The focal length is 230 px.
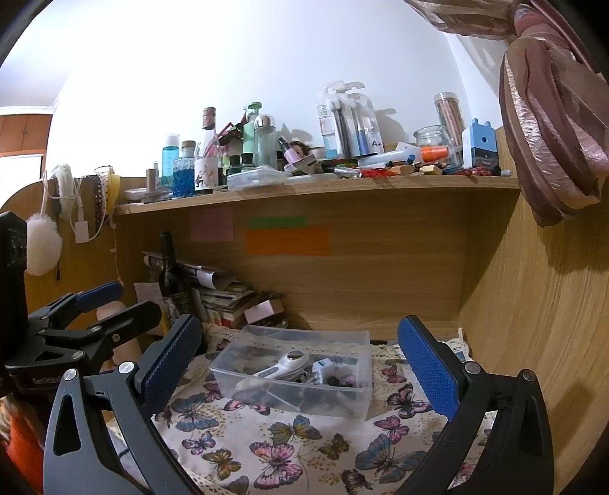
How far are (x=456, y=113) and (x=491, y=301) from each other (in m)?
0.346

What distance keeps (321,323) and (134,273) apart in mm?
494

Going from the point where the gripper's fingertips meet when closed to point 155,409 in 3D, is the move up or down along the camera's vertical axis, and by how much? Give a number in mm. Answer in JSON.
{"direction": "down", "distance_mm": 18}

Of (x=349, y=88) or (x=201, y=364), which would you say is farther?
(x=201, y=364)

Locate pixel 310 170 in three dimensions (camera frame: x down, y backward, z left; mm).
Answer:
(-102, -280, -14)

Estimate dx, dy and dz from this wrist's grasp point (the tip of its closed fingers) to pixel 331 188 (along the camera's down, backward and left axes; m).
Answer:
(-0.115, -0.149, -0.038)

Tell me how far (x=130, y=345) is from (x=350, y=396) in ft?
1.557

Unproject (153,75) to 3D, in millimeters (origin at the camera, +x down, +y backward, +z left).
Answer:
(-687, -578, 560)

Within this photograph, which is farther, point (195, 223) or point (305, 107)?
point (195, 223)

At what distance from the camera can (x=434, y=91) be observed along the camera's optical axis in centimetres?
38.0

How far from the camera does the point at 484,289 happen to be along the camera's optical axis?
323 mm

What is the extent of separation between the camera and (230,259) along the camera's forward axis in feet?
1.968

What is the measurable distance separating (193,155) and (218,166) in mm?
75

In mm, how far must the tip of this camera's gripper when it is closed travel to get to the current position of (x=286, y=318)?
450

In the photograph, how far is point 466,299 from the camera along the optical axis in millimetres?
407

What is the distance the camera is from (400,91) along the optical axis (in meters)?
0.406

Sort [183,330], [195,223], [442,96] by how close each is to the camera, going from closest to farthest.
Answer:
[183,330] < [442,96] < [195,223]

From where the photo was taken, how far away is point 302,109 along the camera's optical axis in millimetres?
481

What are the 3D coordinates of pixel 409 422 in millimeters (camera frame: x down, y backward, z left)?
(258, -261, -169)

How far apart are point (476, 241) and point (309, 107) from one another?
1.524ft

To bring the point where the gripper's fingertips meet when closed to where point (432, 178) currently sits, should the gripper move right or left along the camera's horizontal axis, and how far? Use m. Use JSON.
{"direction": "right", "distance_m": 0.158}

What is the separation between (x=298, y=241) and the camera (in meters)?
0.535

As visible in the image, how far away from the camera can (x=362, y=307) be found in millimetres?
523

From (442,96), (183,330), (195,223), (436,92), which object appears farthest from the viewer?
(195,223)

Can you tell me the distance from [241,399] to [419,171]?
1.438 ft

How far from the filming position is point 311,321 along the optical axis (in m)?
0.568

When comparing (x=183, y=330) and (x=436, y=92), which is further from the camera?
(x=436, y=92)
